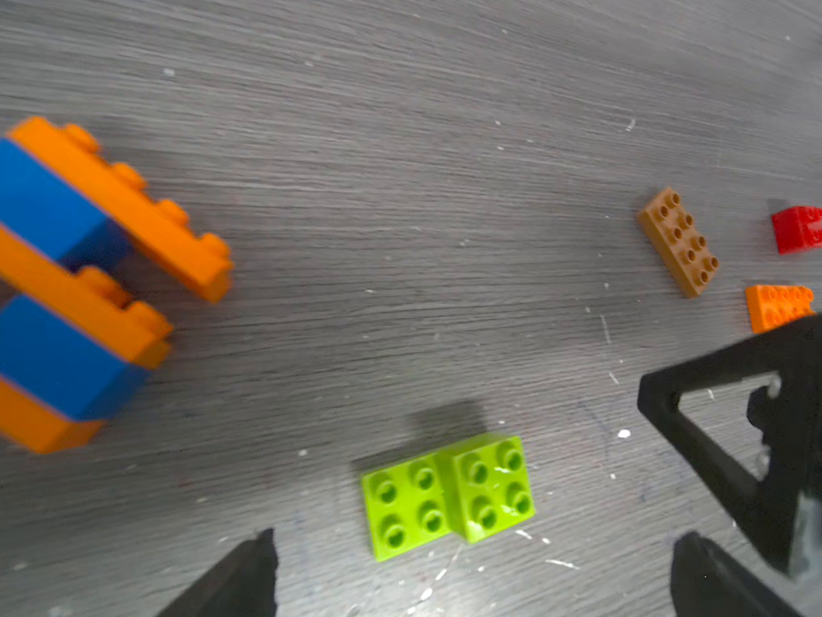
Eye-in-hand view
If a background remover erased everything farther away than the nearer of the small red brick at [800, 229] and the lime green brick at [446, 495], would the small red brick at [800, 229] survive? -> no
If a horizontal line sweeps down the photo from its top edge, which would it touch first, the small red brick at [800, 229] or the lime green brick at [446, 495]? -> the small red brick
If a robot wrongly reported which side of the small red brick at [800, 229] the lime green brick at [446, 495] is on, what did it report, left or right? -> right
If the small red brick at [800, 229] stays put and the lime green brick at [446, 495] is nudged so they touch, which way is the lime green brick at [446, 495] nudged, left or right, as the camera sees it? -> right
